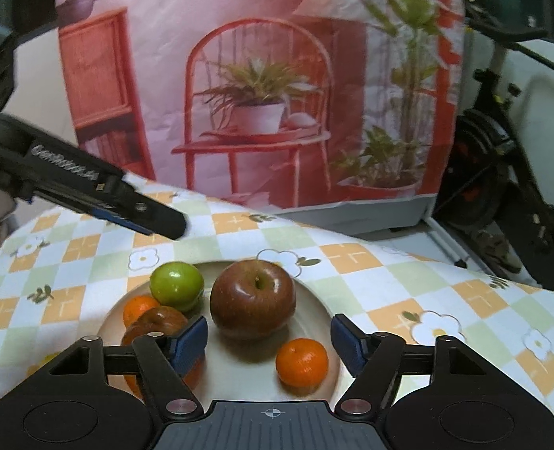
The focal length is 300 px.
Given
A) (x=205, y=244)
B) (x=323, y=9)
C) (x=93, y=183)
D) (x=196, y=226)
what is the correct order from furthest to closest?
(x=323, y=9) > (x=196, y=226) > (x=205, y=244) > (x=93, y=183)

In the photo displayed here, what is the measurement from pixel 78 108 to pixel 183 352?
81.8 centimetres

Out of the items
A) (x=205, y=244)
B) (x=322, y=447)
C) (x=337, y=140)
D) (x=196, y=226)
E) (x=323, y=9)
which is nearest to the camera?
(x=322, y=447)

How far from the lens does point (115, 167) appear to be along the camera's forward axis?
125mm

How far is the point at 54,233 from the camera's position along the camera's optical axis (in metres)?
0.377

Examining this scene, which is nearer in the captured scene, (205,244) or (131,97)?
(205,244)

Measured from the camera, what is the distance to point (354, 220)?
1065mm

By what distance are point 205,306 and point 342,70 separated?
2.524 ft

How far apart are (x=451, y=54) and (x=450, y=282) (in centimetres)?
90.9

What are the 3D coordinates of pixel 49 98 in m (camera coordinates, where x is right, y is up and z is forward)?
(-0.855, 0.511, 0.806)

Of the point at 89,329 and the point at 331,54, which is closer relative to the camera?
the point at 89,329

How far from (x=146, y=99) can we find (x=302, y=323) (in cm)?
71.0

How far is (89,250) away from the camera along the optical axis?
337 millimetres

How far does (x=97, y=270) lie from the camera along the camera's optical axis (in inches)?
12.03

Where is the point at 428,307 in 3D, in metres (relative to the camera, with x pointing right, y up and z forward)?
(0.147, -0.077, 0.252)

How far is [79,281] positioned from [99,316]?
7.3 cm

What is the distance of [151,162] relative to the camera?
772 mm

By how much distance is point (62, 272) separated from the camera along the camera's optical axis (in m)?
0.301

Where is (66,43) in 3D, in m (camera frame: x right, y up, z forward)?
(-0.544, 0.499, 0.519)

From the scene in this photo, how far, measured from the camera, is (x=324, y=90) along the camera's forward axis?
78.4cm

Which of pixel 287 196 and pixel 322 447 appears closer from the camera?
pixel 322 447

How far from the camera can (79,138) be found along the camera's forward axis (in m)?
0.671

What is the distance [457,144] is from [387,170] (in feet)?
1.179
